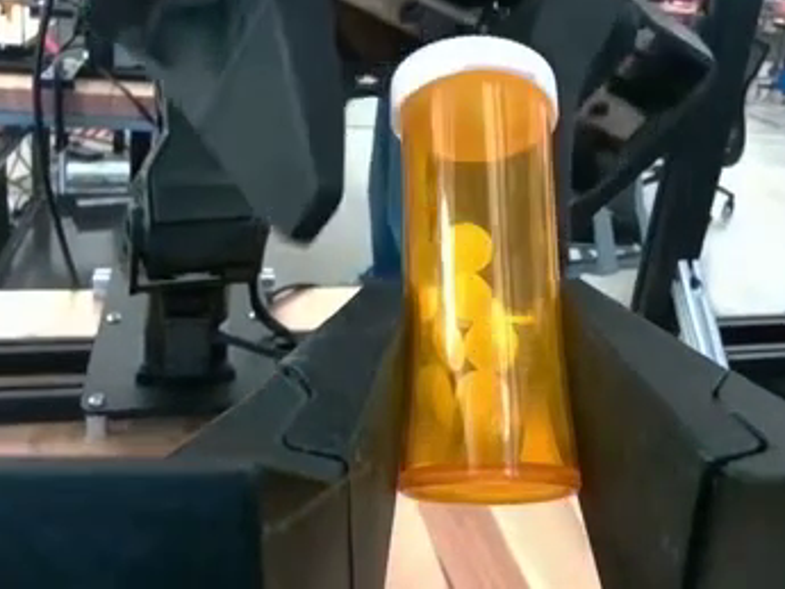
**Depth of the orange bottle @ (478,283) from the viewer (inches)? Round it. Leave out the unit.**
4

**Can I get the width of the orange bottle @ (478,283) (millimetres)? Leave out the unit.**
21

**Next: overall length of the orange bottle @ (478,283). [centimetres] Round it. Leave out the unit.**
6

